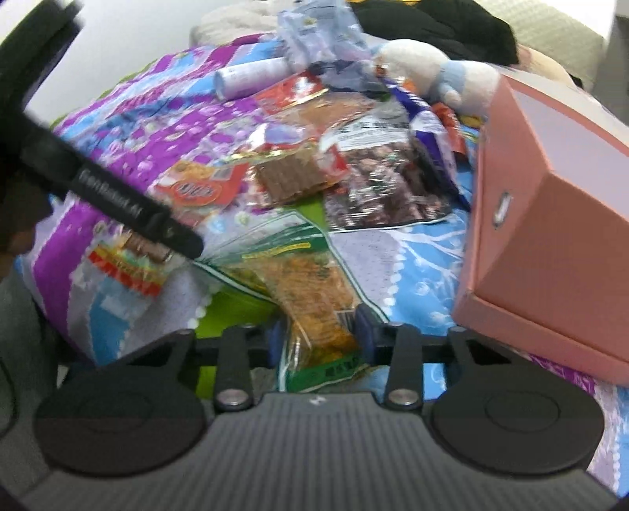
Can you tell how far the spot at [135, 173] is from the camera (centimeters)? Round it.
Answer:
I'd estimate 27 cm.
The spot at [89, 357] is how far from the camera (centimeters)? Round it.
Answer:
15 cm from the camera.
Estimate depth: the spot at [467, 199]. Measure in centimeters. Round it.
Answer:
The spot at [467, 199] sits about 28 cm away.
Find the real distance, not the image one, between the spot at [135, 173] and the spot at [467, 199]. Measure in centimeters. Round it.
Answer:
The distance is about 36 cm.
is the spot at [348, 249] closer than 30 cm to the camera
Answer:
Yes.
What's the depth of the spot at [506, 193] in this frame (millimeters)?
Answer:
Its depth is about 154 mm.
